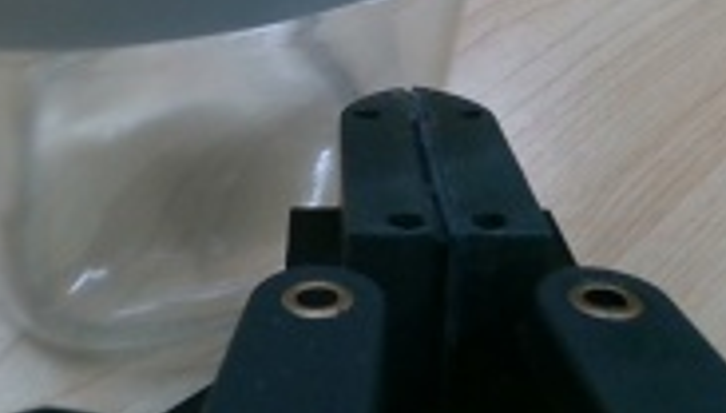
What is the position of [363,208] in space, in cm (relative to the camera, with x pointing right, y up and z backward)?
(0.0, 0.0, -8.9)

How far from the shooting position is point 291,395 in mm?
64

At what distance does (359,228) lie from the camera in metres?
0.09

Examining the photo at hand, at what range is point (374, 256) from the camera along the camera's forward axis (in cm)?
8.5

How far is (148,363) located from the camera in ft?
0.61

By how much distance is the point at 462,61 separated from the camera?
0.770ft

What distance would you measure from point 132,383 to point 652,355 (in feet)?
0.46

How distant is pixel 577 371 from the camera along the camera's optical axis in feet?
0.22

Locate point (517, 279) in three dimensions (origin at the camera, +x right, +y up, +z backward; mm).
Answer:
(15, -7, -85)

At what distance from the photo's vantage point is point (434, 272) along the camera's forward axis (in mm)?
86

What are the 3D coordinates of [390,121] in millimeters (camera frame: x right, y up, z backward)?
(4, 12, -121)

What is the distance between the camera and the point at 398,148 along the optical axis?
0.351 ft

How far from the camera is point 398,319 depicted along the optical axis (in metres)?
0.09

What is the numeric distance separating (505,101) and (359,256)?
0.497ft

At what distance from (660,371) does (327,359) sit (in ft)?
0.08
